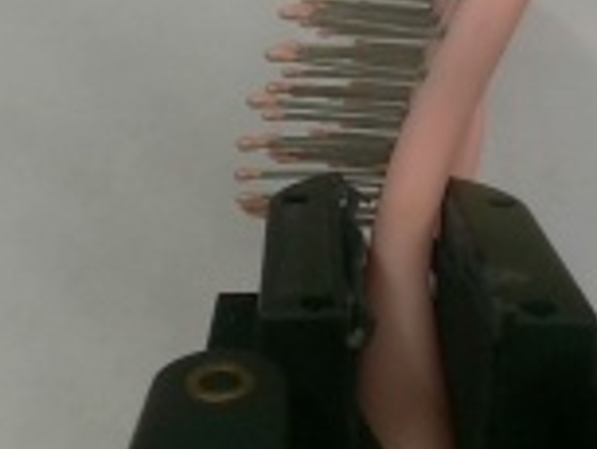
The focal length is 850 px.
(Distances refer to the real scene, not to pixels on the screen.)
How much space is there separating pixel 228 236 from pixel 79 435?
5.3 cm

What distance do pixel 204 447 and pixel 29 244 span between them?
133mm

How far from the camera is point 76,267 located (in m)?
0.18

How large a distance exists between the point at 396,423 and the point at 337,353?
16 mm

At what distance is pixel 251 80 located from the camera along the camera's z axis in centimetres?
21.3

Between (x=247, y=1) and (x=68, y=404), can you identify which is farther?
(x=247, y=1)

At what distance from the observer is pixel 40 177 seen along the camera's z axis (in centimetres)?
19.3

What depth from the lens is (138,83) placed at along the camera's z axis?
0.683 feet

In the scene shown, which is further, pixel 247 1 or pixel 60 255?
pixel 247 1

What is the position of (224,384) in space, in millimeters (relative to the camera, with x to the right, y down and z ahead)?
(-6, 14, 73)

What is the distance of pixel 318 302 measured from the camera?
0.256ft

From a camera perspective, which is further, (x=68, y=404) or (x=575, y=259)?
(x=575, y=259)

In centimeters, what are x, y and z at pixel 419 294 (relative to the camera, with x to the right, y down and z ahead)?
(1.4, 0.8, 9.5)

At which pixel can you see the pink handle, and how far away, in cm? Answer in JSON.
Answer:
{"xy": [415, 384], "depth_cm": 9.0}

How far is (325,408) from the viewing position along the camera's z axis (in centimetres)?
7.7

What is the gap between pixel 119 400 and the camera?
17.3 centimetres

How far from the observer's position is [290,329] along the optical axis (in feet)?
0.25

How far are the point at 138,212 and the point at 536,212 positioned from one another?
0.312ft
